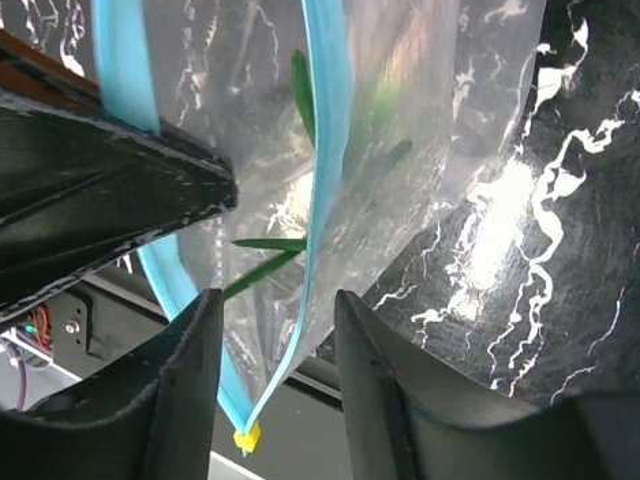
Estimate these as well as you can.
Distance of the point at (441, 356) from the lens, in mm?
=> 409 millimeters
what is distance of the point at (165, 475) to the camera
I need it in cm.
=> 7.4 centimeters
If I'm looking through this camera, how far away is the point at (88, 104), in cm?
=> 12.0 centimeters
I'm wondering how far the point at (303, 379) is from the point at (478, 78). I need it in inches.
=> 11.1 inches
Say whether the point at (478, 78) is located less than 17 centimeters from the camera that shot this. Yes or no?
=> no
